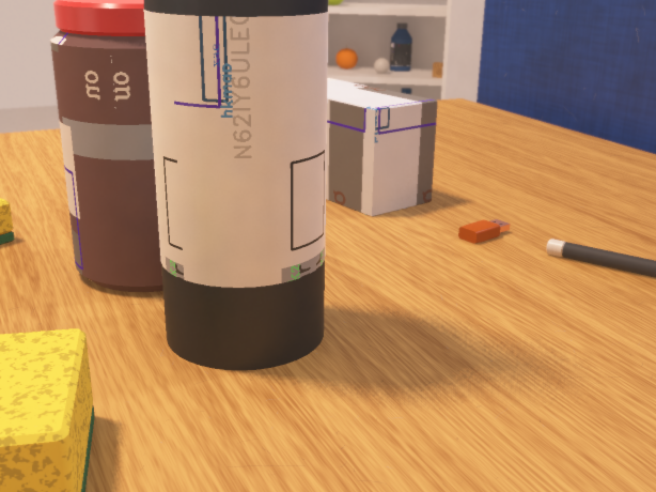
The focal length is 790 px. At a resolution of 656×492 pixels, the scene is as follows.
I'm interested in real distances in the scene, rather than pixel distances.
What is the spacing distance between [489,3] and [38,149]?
56.7cm

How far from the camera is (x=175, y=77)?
1.026ft

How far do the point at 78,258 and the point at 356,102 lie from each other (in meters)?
0.222

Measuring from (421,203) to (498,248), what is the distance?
0.098m

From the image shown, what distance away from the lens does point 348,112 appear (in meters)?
0.550

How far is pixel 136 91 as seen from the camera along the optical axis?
0.386 meters

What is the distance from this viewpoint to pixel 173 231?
0.340 meters

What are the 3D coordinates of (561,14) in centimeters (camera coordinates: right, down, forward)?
(25.5, -25.3, 87.1)

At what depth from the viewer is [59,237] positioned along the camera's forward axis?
1.662ft

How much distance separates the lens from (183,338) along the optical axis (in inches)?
14.01

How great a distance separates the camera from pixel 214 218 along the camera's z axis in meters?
0.327

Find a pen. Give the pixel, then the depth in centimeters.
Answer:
(634,264), 45.9 centimeters

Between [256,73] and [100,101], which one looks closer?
[256,73]

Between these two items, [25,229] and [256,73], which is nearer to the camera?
[256,73]

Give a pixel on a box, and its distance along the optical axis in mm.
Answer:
(378, 148), 540 mm

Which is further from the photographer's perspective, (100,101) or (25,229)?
(25,229)

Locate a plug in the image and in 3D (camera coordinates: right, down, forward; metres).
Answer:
(482,230), at (0.099, -0.010, 0.506)

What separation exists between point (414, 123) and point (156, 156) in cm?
25.8

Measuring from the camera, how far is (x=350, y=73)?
87.19 inches

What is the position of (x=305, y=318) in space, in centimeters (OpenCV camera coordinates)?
(-1.0, 3.2, 35.7)
